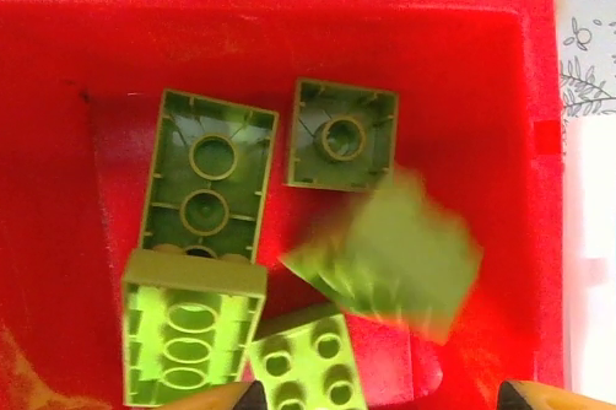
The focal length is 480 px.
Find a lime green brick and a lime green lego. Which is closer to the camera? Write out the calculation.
Lime green brick: pixel (193, 308), depth ~ 11.4 cm
Lime green lego: pixel (342, 136), depth ~ 14.4 cm
Compare the depths: 11.4 < 14.4
Closer to the camera: lime green brick
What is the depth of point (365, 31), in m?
0.102
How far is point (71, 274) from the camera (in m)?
0.127
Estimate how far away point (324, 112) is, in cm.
14.2
